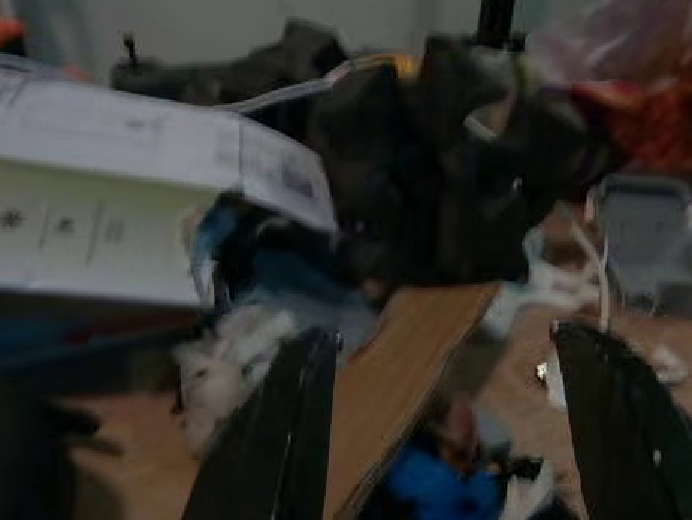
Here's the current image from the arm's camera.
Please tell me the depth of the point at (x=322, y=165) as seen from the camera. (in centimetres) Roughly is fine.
approx. 27 cm
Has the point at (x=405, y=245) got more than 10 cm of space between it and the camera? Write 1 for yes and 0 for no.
1
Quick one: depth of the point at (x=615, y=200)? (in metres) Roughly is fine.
approx. 0.32 m
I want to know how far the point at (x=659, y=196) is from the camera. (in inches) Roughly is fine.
approx. 12 in
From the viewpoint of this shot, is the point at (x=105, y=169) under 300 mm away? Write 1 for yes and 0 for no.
1
